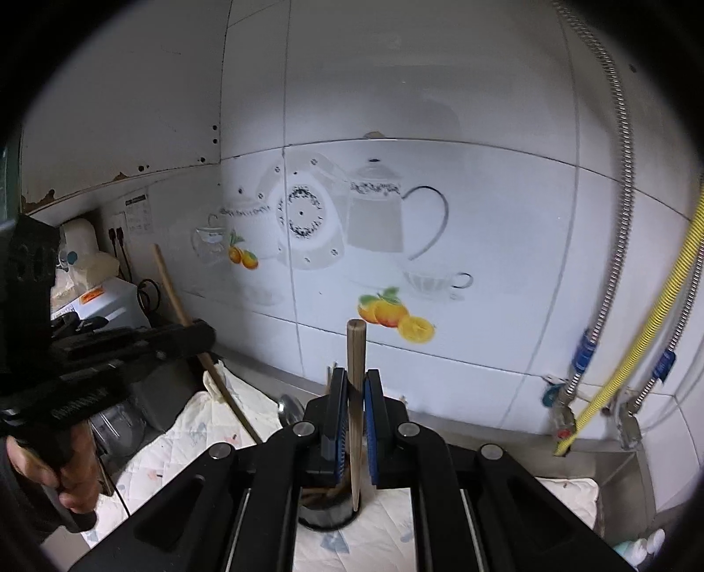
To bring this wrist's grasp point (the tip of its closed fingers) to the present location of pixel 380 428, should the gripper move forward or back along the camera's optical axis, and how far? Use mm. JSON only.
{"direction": "back", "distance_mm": 47}

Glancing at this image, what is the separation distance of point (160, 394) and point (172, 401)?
0.118 ft

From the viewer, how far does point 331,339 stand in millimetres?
388

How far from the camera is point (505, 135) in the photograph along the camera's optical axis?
0.632ft

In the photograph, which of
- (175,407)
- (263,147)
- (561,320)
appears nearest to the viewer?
(561,320)

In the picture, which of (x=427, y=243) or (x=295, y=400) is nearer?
(x=427, y=243)

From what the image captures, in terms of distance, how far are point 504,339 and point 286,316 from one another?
30.8cm

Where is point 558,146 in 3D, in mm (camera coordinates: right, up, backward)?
(199, 153, -172)

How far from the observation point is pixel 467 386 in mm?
330

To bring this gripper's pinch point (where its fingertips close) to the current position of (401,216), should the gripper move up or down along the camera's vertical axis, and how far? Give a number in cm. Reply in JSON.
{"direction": "up", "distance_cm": 12.9}

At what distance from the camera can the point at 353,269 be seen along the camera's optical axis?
32.5cm

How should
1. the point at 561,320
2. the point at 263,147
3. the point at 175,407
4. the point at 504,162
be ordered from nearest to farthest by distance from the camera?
the point at 504,162 → the point at 561,320 → the point at 263,147 → the point at 175,407

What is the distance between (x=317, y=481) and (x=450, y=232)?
0.255m

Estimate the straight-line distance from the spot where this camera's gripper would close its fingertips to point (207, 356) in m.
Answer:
0.104

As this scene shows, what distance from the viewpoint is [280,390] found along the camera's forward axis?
1.486 ft

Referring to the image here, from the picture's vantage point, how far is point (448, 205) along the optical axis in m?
0.249

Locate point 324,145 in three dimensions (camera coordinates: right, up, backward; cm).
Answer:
(-3.3, 18.0, -27.0)

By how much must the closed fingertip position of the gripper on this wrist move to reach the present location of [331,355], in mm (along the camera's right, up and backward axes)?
(-35, -42, -273)

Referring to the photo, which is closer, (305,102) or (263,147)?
(305,102)

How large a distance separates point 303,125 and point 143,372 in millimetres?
299

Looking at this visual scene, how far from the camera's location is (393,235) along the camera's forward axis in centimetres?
28.7

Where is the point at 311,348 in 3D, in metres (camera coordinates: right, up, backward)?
(-0.065, -0.070, -0.414)

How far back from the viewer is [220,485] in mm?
50

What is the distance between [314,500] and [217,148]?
0.498 meters

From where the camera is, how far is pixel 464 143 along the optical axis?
21.5 cm

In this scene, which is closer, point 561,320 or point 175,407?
point 561,320
